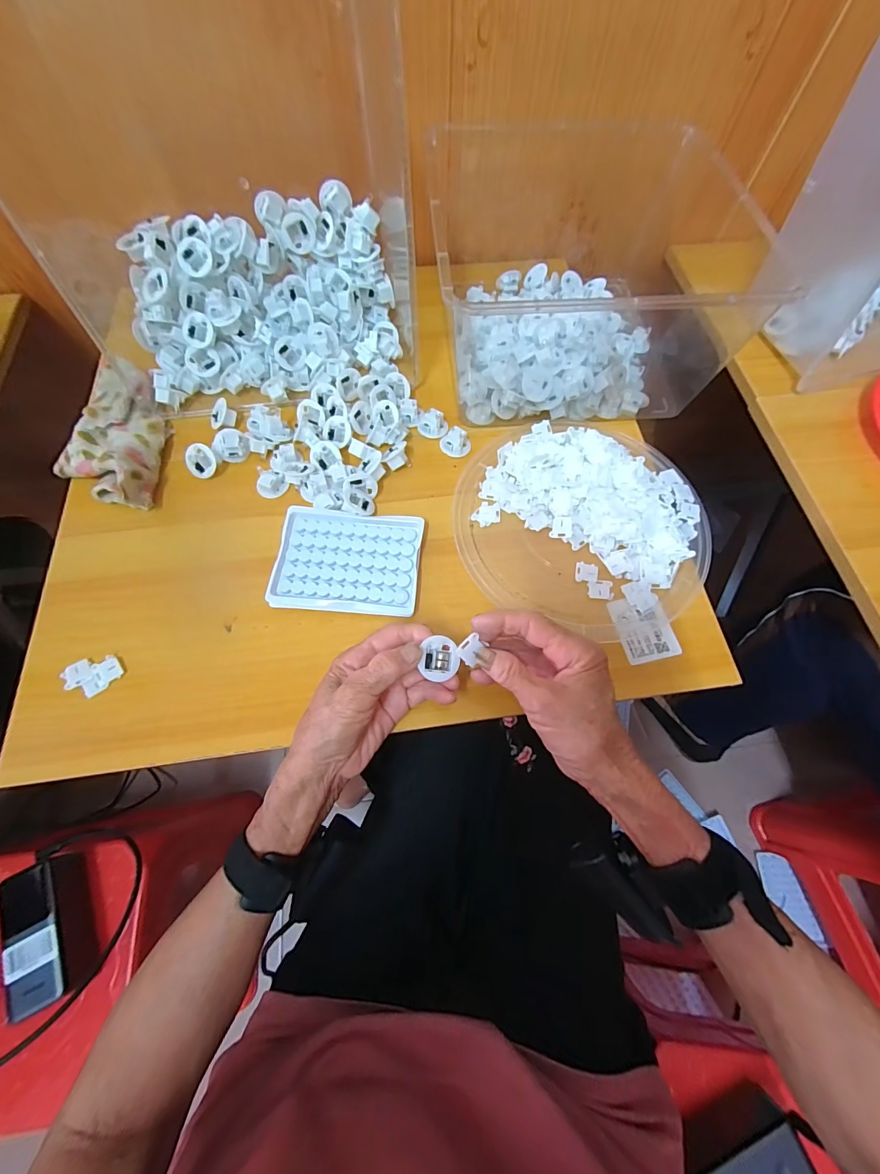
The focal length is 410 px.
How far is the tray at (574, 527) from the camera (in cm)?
40.3
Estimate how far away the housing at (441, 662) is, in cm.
30.4
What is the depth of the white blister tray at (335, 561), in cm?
37.6
